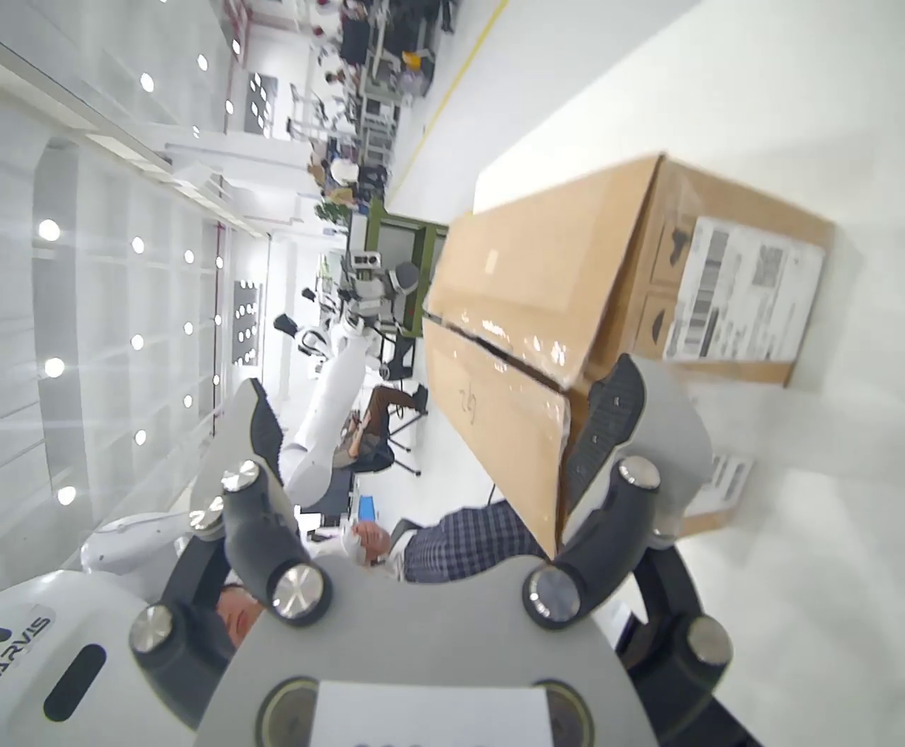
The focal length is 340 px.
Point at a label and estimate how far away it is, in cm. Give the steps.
Pixel: (750, 298)
Edges: (730, 362), (762, 230)
Size in pixels = √((762 − 730)² + (362 − 230)²) = 136 px
Actual size ≈ 7.5 cm
Depth = focal length × actual size / size in pixels = 340 × 7.5 / 136 = 18.8 cm
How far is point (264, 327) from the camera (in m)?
6.085
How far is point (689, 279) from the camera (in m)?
0.166
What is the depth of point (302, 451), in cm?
62.8
